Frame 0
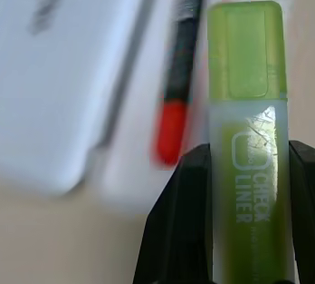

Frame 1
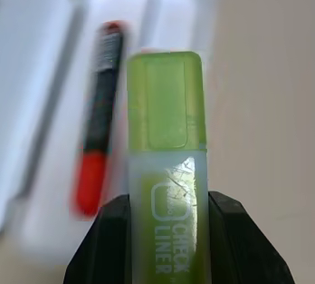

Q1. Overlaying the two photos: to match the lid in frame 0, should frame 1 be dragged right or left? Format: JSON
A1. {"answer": "right"}

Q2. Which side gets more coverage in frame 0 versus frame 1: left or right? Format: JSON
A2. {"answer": "left"}

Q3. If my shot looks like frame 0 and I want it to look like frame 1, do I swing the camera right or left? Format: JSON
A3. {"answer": "right"}

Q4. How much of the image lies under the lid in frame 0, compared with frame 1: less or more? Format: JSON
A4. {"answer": "more"}

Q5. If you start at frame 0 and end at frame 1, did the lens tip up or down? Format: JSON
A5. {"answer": "up"}

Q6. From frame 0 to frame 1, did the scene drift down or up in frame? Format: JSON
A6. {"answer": "down"}

